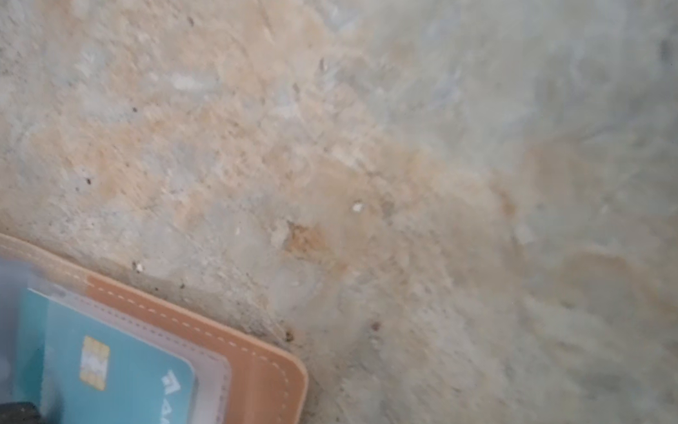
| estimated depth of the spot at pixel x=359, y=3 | 9.5 centimetres |
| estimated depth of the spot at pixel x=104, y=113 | 10.4 centimetres |
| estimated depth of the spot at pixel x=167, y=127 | 10.0 centimetres |
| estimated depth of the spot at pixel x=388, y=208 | 9.2 centimetres |
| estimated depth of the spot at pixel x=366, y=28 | 9.4 centimetres |
